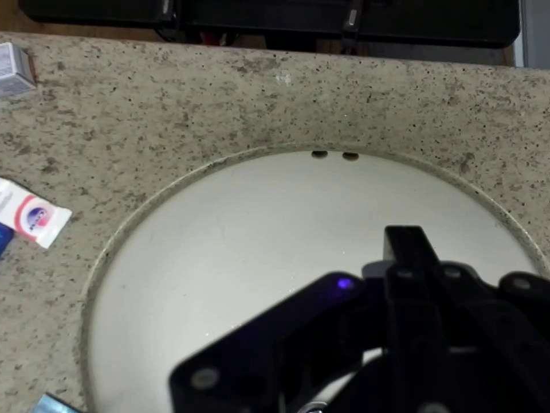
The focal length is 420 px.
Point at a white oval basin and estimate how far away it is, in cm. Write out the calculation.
Location: (231, 247)
Edge pixels: (82, 325), (474, 187)
Size in the image = sqrt((474 - 82)^2 + (325 - 187)^2) = 416 px
True size ≈ 37.4 cm
Distance from the camera = focal length * true size / size in the image = 420 * 37.4 / 416 = 37.8 cm
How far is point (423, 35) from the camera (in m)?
0.490
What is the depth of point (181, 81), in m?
0.399
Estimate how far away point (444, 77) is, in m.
0.417
